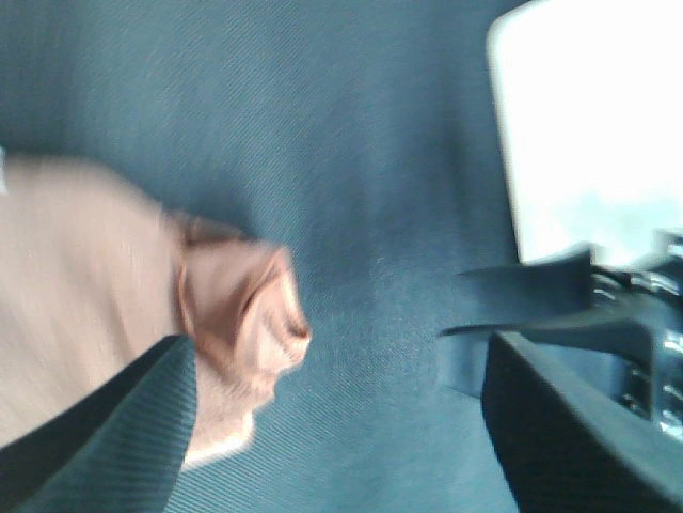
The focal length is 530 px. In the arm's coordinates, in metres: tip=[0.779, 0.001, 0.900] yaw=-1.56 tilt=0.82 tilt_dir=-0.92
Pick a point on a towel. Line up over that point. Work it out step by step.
Towel: pixel (108, 289)
Where the gripper would land: (103, 324)
Offset right in the picture ≈ 0.001 m
Offset up in the picture ≈ 0.016 m
Picture right, in the arm's axes = (cos(yaw), sin(yaw)) = (cos(-1.56), sin(-1.56)) = (0.011, -1.000)
Picture up, in the arm's axes = (-sin(yaw), cos(yaw)) = (1.000, 0.011)
Move = offset right · picture right + offset up · picture up = 0.001 · (0.011, -1.000) + 0.016 · (1.000, 0.011) = (0.016, -0.001) m
Target = tip + move = (0.779, 0.001) + (0.016, -0.001) = (0.795, 0.000) m
Length of the move = √(0.016² + (-0.001)²) = 0.016 m
Already lined up (within 0.02 m)? 0.016 < 0.02, so yes
